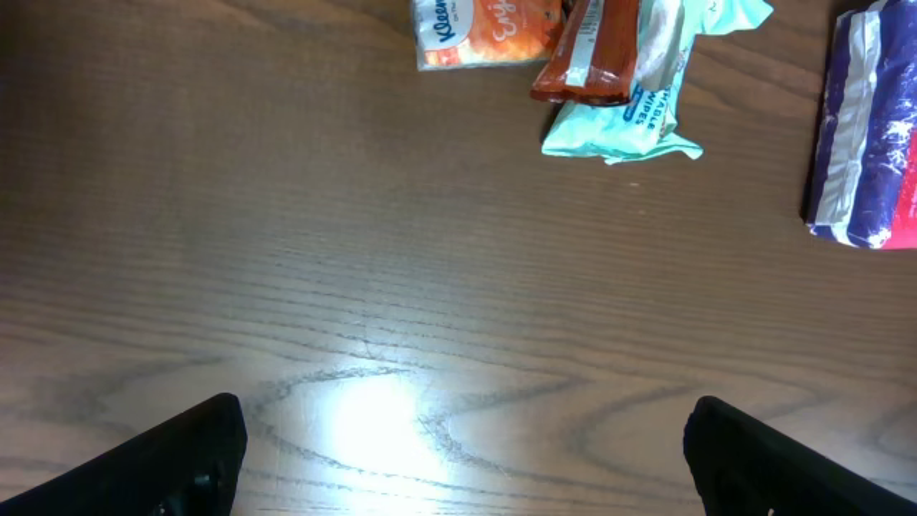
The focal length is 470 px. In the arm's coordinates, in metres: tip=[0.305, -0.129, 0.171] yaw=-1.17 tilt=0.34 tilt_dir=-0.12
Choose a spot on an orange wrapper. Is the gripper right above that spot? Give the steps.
Orange wrapper: pixel (476, 33)
Going straight down, the gripper lands at: (407, 265)
Error right in the image ≈ 0.032 m
Error up in the image ≈ 0.119 m
Image right, in the arm's axes = (cos(yaw), sin(yaw)) = (cos(-1.17), sin(-1.17)) = (0.390, -0.921)
Image up, in the arm's axes = (-sin(yaw), cos(yaw)) = (0.921, 0.390)
Move = error right * image right + error up * image up = 0.032 * (0.390, -0.921) + 0.119 * (0.921, 0.390) = (0.122, 0.017) m
Target = tip + move = (0.305, -0.129) + (0.122, 0.017) = (0.427, -0.112) m
Distance to move = sqrt(0.122^2 + 0.017^2) = 0.123 m
Lined up (within 0.02 m)? 0.123 >= 0.02, so no
